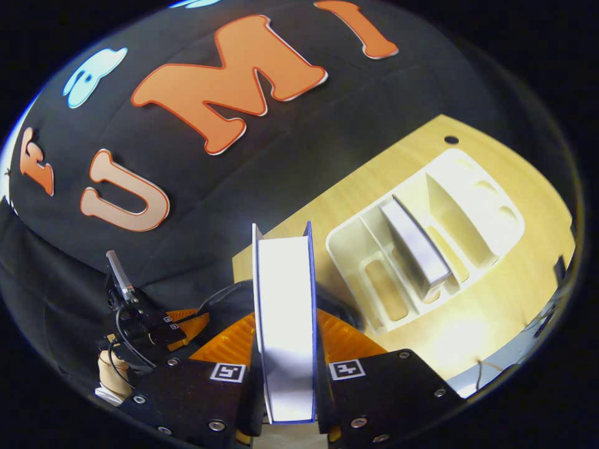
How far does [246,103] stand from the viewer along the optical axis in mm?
345

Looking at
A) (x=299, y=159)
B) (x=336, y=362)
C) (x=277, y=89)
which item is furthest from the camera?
(x=299, y=159)

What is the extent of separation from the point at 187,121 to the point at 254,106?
0.493 ft

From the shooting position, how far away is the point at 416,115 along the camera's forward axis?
19.87 inches

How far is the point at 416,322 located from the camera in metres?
0.365

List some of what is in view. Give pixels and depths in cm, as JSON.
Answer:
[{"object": "book", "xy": [284, 312], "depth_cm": 10.5}]

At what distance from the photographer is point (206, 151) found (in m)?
0.407

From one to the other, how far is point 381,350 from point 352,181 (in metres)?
0.658

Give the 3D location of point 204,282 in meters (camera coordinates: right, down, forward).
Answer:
(-0.430, 0.303, 0.801)

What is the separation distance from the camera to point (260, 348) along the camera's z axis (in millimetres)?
89

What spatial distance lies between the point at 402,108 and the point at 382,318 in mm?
694

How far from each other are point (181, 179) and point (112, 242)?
39.6cm

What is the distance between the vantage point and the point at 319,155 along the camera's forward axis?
55.0 cm

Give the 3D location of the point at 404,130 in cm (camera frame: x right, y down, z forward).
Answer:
(37.7, -37.4, 55.3)

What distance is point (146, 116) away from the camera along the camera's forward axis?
10.45 inches

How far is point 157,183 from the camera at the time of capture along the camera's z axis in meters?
0.409

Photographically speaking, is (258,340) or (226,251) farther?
(226,251)

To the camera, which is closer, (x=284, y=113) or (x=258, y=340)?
(x=258, y=340)
